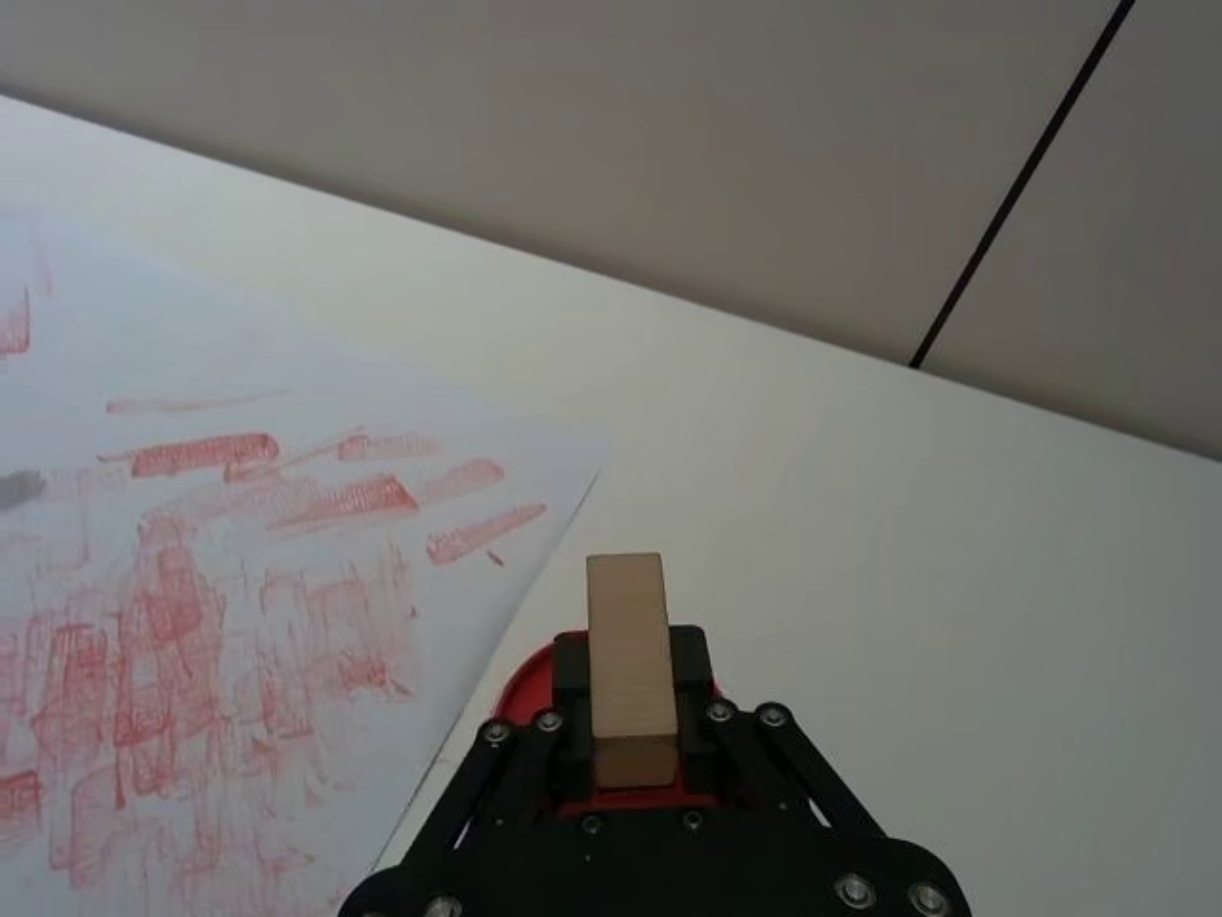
As seen in the photo, which lies farther from the camera: the paper near 277,539 or the wooden block near 634,717?
=> the paper
How wide is the wooden block near 634,717 where the fingers would close on it (cm)?
=> 1.7 cm
What is the longest dimension of the wooden block near 634,717 (cm)?
=> 5.1 cm
